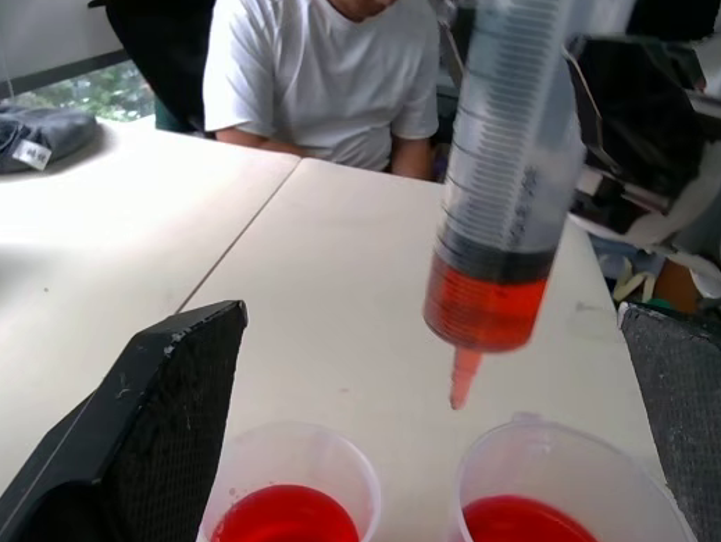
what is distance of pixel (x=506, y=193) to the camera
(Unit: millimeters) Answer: 159 millimeters
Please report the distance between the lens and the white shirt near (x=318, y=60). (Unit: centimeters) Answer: 101.7 centimeters
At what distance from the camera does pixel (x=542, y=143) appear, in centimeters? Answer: 15.0 centimeters
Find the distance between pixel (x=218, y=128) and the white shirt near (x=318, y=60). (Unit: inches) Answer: 8.8 inches
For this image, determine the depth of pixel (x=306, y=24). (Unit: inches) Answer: 38.4 inches
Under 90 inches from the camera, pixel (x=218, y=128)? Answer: Yes
